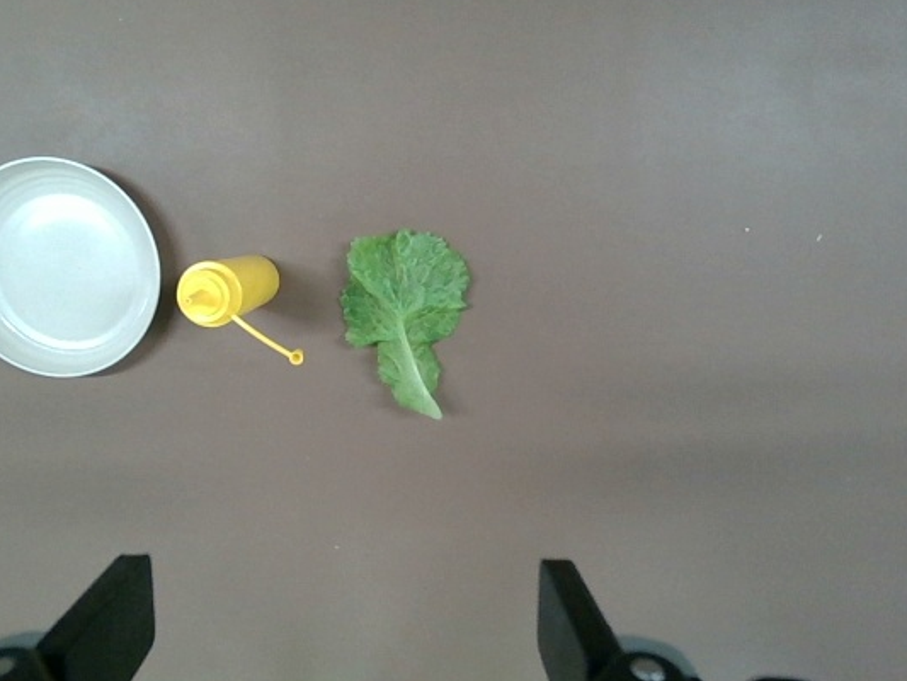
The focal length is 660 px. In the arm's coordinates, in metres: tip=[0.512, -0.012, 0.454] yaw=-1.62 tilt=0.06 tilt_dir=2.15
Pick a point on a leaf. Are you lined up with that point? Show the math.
Leaf: pixel (404, 305)
Spot straight below the gripper: (400, 329)
Error right in the picture ≈ 0.003 m
Error up in the picture ≈ 0.021 m
Picture right, in the arm's axes = (cos(yaw), sin(yaw)) = (cos(-1.62), sin(-1.62)) = (-0.049, -0.999)
Picture up, in the arm's axes = (-sin(yaw), cos(yaw)) = (0.999, -0.049)
Move = error right * picture right + error up * picture up = 0.003 * (-0.049, -0.999) + 0.021 * (0.999, -0.049) = (0.021, -0.004) m
Goal = tip + move = (0.512, -0.012) + (0.021, -0.004) = (0.533, -0.016) m
Distance to move = sqrt(0.021^2 + (-0.004)^2) = 0.021 m
Lined up (within 0.02 m)? 0.021 >= 0.02, so no
